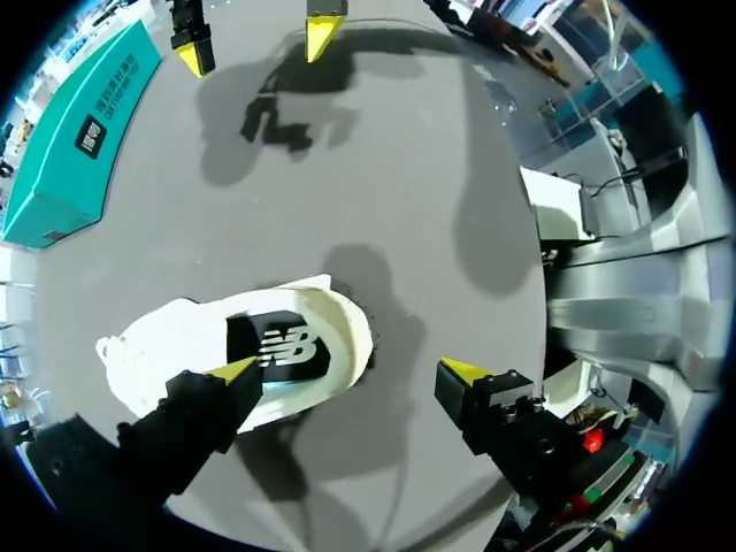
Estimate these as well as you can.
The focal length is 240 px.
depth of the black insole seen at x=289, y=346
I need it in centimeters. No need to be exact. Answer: The black insole seen at x=289, y=346 sits about 18 cm away.
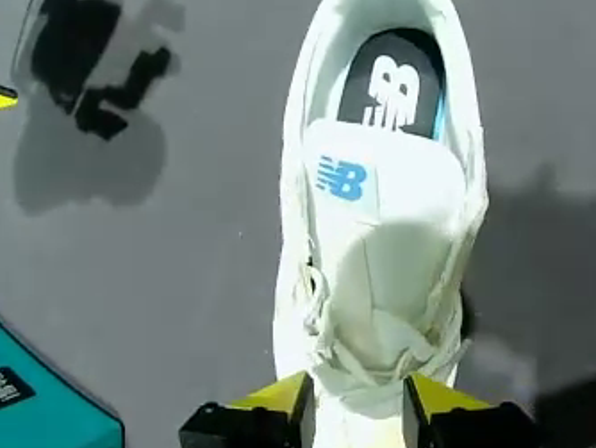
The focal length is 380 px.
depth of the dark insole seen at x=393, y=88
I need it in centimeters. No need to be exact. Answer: The dark insole seen at x=393, y=88 sits about 19 cm away.
